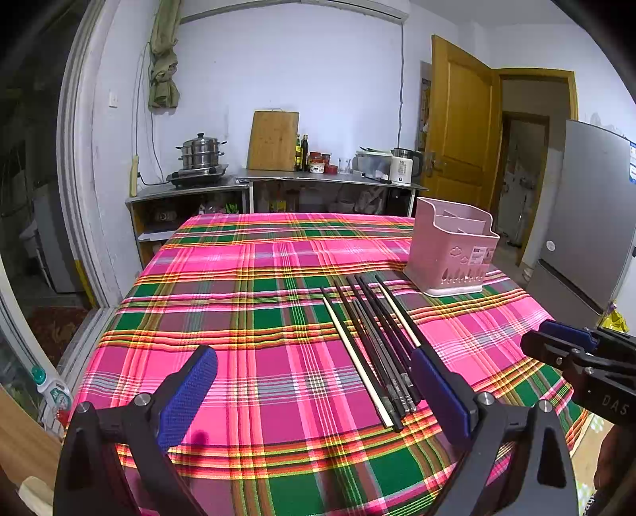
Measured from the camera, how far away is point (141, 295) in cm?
30.7

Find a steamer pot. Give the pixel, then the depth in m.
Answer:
(201, 153), 1.174 m

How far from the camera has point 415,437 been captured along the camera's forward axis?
171mm

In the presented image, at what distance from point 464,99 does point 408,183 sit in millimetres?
916

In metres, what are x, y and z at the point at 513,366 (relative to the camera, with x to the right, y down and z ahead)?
(0.264, 0.118, 0.230)

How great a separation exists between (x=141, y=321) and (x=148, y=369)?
87 millimetres

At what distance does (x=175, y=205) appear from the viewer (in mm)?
1304

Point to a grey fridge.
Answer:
(588, 226)

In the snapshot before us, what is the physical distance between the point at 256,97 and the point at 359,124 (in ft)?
2.566

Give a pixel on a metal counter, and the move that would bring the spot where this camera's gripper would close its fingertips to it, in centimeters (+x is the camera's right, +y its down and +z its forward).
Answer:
(324, 177), offset (5.8, -63.4, 124.4)

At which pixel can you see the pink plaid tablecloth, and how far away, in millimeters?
(258, 302), 327 millimeters

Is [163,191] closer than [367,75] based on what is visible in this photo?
Yes

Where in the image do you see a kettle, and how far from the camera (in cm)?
(402, 171), 134.5 cm

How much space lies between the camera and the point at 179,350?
0.779ft

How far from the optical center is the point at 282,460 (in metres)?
0.152

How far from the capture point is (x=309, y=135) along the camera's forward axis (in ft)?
5.052

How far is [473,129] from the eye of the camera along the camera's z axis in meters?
1.330

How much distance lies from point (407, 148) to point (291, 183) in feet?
3.351

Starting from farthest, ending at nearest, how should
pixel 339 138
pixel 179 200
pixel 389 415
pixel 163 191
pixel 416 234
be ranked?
1. pixel 339 138
2. pixel 179 200
3. pixel 163 191
4. pixel 416 234
5. pixel 389 415

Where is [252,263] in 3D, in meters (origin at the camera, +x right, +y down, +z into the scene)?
(-0.109, -0.025, 0.417)

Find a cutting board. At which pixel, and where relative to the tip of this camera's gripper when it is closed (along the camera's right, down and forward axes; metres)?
[274,141], offset (-0.281, -0.968, 1.339)

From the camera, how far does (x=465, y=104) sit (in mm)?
1215

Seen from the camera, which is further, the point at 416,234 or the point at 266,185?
the point at 266,185
